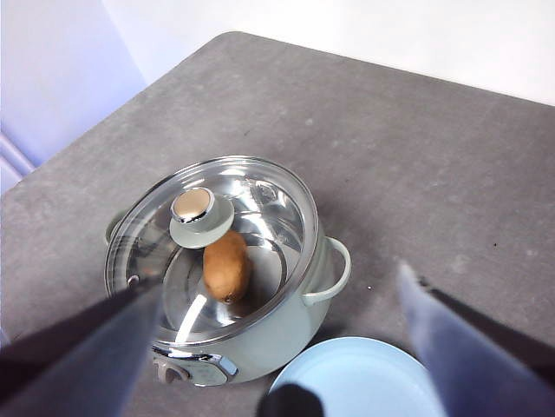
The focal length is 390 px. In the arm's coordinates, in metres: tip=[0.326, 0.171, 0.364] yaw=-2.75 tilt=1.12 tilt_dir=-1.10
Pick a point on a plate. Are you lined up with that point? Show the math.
Plate: pixel (365, 377)
Spot straight below the gripper: below the picture
Offset right in the picture ≈ 0.040 m
Offset up in the picture ≈ 0.082 m
Picture right, in the arm's axes = (cos(yaw), sin(yaw)) = (cos(-2.75), sin(-2.75)) = (-0.924, -0.382)
Picture up, in the arm's axes = (-sin(yaw), cos(yaw)) = (0.382, -0.924)
Move = offset right · picture right + offset up · picture up = 0.040 · (-0.924, -0.382) + 0.082 · (0.382, -0.924) = (-0.006, -0.091) m
New position = tip + move = (0.326, 0.171) + (-0.006, -0.091) = (0.320, 0.080) m
Distance to move = √((-0.006)² + (-0.091)²) = 0.091 m
Lined up (within 0.02 m)? 0.091 ≥ 0.02, so no
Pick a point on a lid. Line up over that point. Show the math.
Lid: pixel (249, 195)
Spot straight below the gripper: below the picture
Offset right in the picture ≈ -0.081 m
Offset up in the picture ≈ 0.278 m
Picture right, in the arm's axes = (cos(yaw), sin(yaw)) = (cos(-2.75), sin(-2.75)) = (-0.924, -0.382)
Picture up, in the arm's axes = (-sin(yaw), cos(yaw)) = (0.382, -0.924)
Move = offset right · picture right + offset up · picture up = -0.081 · (-0.924, -0.382) + 0.278 · (0.382, -0.924) = (0.181, -0.226) m
New position = tip + move = (0.326, 0.171) + (0.181, -0.226) = (0.507, -0.055) m
Distance to move = √(0.181² + (-0.226)²) = 0.290 m
Lined up before the move (within 0.02 m)? 0.290 ≥ 0.02, so no
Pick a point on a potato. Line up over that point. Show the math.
Potato: pixel (228, 267)
Spot straight below the gripper: below the picture
Offset right in the picture ≈ -0.098 m
Offset up in the picture ≈ 0.171 m
Picture right, in the arm's axes = (cos(yaw), sin(yaw)) = (cos(-2.75), sin(-2.75)) = (-0.924, -0.382)
Picture up, in the arm's axes = (-sin(yaw), cos(yaw)) = (0.382, -0.924)
Move = offset right · picture right + offset up · picture up = -0.098 · (-0.924, -0.382) + 0.171 · (0.382, -0.924) = (0.156, -0.121) m
New position = tip + move = (0.326, 0.171) + (0.156, -0.121) = (0.482, 0.050) m
Distance to move = √(0.156² + (-0.121)²) = 0.197 m
Lined up before the move (within 0.02 m)? 0.197 ≥ 0.02, so no
